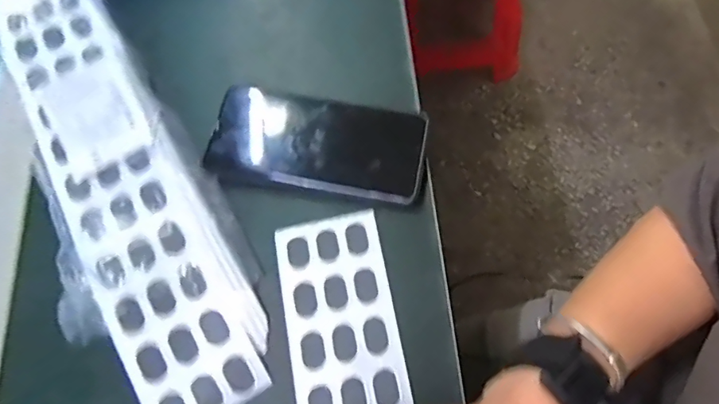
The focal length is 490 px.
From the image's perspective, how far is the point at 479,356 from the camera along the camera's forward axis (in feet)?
1.438

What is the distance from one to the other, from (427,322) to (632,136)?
3.235 ft

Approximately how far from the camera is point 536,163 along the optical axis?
1.090 m

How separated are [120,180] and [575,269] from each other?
92.0 centimetres

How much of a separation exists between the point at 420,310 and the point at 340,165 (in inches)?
4.90

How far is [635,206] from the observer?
1.028m

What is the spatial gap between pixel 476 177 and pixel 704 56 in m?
0.646

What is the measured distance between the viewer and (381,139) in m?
0.374

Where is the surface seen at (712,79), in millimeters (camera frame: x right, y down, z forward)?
(862, -298, 1078)

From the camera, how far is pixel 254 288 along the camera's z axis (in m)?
0.348

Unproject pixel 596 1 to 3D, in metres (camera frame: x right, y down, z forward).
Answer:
(0.622, -0.526, 1.194)

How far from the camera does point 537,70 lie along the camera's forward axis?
1.163 metres

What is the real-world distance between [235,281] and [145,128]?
13.2 cm

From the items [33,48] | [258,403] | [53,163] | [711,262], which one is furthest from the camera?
[33,48]

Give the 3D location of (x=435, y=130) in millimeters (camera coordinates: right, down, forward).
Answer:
(182, -168, 1126)

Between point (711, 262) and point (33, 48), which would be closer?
point (711, 262)

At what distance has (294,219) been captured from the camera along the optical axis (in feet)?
1.202

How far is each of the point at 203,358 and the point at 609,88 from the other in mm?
1135

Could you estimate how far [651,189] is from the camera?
1.030m

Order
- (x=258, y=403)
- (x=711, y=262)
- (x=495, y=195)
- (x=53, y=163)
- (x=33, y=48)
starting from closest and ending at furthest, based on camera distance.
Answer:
(x=711, y=262)
(x=258, y=403)
(x=53, y=163)
(x=33, y=48)
(x=495, y=195)

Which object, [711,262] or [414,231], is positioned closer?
[711,262]

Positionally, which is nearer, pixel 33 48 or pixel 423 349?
pixel 423 349

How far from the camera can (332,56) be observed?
411mm
